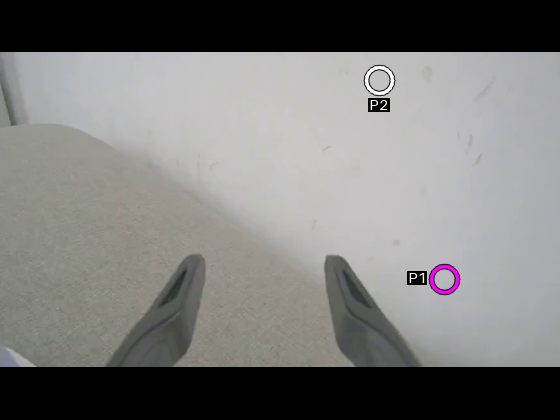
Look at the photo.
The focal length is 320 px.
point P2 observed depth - 38.3 cm.
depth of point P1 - 44.0 cm.
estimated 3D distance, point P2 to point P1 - 27.8 cm.
